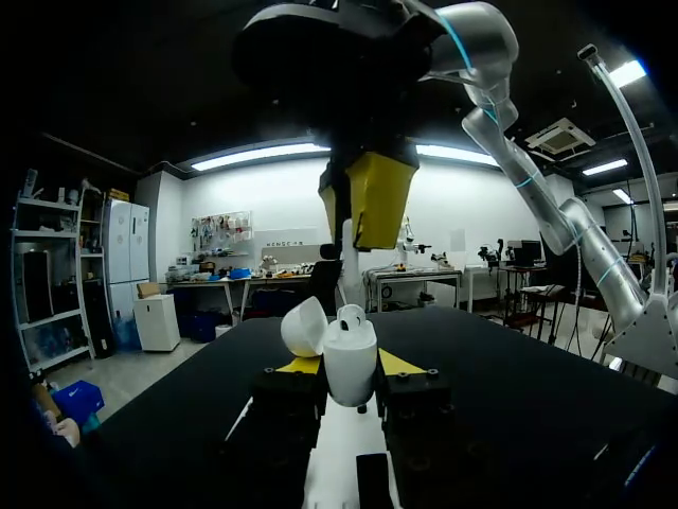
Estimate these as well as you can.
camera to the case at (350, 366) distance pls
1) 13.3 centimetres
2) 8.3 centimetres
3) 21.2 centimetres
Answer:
2
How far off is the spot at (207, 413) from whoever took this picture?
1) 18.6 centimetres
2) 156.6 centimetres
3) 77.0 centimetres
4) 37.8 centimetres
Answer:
1
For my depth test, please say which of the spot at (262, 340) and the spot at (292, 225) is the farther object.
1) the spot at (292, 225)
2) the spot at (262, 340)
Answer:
1
